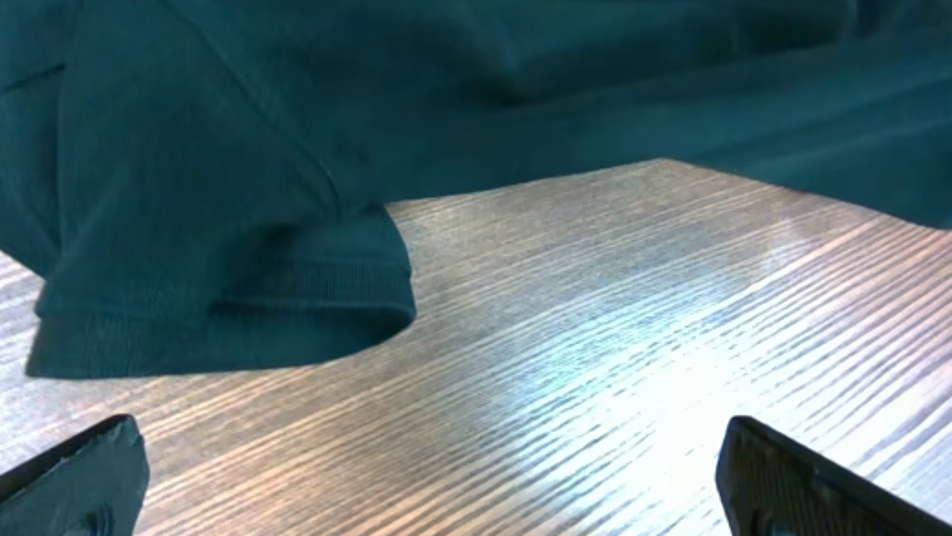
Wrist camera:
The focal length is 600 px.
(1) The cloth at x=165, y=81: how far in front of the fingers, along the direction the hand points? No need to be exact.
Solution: Approx. 12 cm.
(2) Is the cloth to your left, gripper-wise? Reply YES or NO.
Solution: YES.
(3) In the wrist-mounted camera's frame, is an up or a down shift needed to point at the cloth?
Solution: Up.
